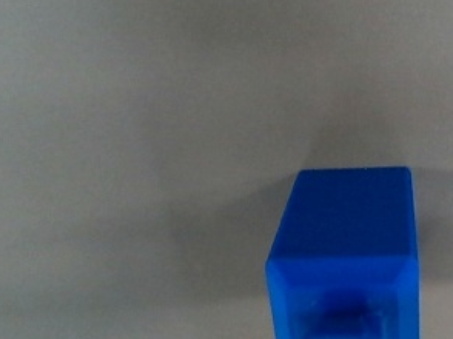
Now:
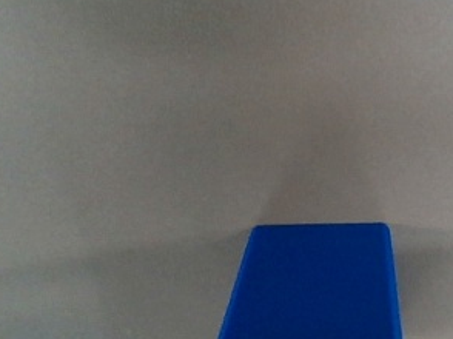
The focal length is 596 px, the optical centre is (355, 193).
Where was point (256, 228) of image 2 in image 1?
[301, 172]
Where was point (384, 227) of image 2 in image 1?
[406, 169]
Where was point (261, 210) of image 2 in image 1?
[305, 158]
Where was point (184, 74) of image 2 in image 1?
[241, 48]
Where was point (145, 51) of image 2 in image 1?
[210, 31]
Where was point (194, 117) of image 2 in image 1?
[250, 83]
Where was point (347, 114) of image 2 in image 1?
[373, 75]
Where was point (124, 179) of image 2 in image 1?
[194, 138]
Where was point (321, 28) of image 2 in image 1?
[349, 5]
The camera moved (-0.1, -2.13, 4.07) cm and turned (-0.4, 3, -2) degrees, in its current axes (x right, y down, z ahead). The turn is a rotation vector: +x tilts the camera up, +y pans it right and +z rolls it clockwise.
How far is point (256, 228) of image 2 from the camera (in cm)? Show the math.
Match in image 1: (301, 172)
Lens distortion: small
Corrected for the turn = (301, 172) rotated by (0.4, -3, 2) degrees = (270, 165)
Shift in y = 165 − 228 = -63 px
Pixels from centre = 165 − 193 = -28 px
Depth = (focal length × move down − pixels from centre × move ahead) ÷ shift = (596 × (-2.13) − (-28) × 4.07) ÷ (-63) = (-1269.48 − (-113.96)) ÷ (-63) = -1155.52 ÷ (-63) = 18.3 cm
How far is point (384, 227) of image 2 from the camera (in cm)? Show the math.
Match in image 1: (406, 169)
Lens distortion: small
Corrected for the turn = (406, 169) rotated by (0.4, -3, 2) degrees = (376, 166)
Shift in y = 166 − 227 = -61 px
Pixels from centre = 166 − 193 = -27 px
Depth = (focal length × move down − pixels from centre × move ahead) ÷ shift = (596 × (-2.13) − (-27) × 4.07) ÷ (-61) = (-1269.48 − (-109.89)) ÷ (-61) = -1159.59 ÷ (-61) = 19.0 cm
